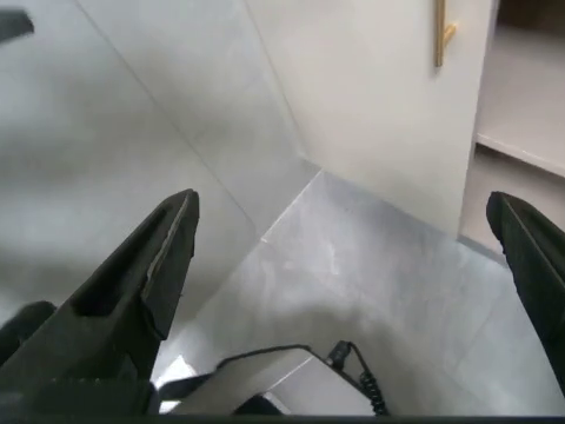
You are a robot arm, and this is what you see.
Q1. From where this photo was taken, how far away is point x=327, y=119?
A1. It's about 70.5 centimetres away.

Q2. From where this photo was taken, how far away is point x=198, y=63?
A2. It's about 69.1 centimetres away.

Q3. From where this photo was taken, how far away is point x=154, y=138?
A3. It's about 71.0 centimetres away.

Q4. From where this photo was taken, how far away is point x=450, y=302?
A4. It's about 83.3 centimetres away.

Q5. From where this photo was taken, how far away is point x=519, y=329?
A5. It's about 76.8 centimetres away.

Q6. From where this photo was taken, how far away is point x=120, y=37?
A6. It's about 58.8 centimetres away.

